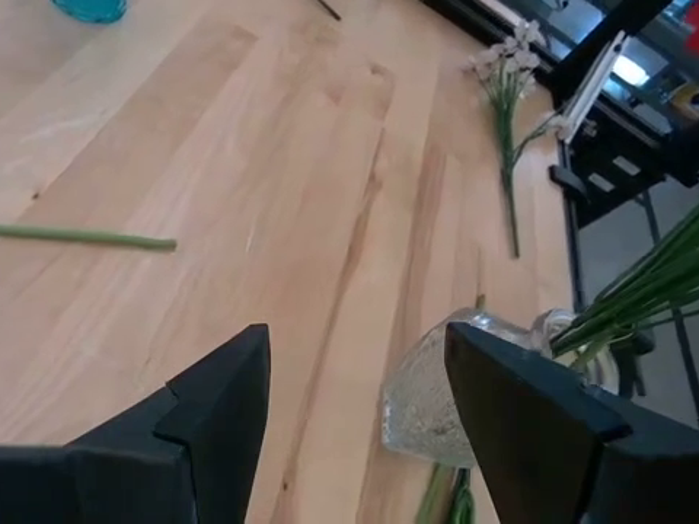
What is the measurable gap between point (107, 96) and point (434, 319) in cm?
28.3

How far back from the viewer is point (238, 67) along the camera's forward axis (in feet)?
1.286

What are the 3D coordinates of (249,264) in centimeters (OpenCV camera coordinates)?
(-6.5, 0.2, 30.3)

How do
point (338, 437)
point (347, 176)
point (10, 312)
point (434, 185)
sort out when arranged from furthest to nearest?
point (434, 185) → point (347, 176) → point (338, 437) → point (10, 312)

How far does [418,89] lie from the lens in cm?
52.4

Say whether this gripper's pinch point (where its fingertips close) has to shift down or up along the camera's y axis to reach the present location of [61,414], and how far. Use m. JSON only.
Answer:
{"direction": "down", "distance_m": 0.052}

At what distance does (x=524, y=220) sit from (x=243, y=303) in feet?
1.078

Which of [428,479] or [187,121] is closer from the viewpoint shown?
[428,479]

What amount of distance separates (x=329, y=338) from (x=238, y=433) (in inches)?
9.02

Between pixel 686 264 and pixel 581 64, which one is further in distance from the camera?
pixel 581 64

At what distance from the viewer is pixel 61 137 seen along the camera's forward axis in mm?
279

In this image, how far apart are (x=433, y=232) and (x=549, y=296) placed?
0.133 m

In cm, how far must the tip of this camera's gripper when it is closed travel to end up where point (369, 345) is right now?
21.4

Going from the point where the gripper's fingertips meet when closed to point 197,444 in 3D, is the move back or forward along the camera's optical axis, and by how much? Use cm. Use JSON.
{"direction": "back", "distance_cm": 5.0}

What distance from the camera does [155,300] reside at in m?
0.260

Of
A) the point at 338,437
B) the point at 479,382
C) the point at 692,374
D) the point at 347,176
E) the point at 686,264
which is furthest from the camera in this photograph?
the point at 692,374

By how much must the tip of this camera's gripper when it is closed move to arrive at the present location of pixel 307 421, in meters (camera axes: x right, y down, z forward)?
(-0.026, 0.072, 0.162)

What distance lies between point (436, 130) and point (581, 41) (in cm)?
33.2

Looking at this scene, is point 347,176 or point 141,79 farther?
point 347,176

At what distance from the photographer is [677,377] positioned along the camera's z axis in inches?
82.11

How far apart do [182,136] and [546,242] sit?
0.368 metres

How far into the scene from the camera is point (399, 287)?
14.24 inches

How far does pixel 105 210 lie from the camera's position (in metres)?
0.271

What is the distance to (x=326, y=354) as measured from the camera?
300mm

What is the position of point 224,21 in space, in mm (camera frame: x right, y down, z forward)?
(-112, -215, 413)

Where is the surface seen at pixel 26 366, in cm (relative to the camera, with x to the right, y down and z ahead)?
(-15.5, 5.0, 21.3)

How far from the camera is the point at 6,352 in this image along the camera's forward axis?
0.211 metres
